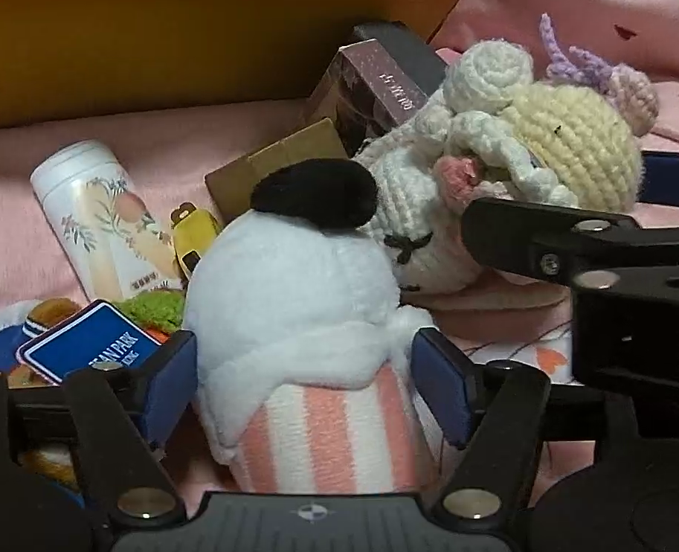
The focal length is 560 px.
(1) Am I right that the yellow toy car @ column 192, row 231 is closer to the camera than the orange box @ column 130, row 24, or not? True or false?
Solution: false
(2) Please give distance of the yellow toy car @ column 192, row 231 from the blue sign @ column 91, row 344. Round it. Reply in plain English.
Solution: As the crow flies, the yellow toy car @ column 192, row 231 to the blue sign @ column 91, row 344 is 10 cm.
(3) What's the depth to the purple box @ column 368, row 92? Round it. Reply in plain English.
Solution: The camera is separated from the purple box @ column 368, row 92 by 23 cm.
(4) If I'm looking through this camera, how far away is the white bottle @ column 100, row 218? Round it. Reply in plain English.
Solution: The depth of the white bottle @ column 100, row 218 is 22 cm.
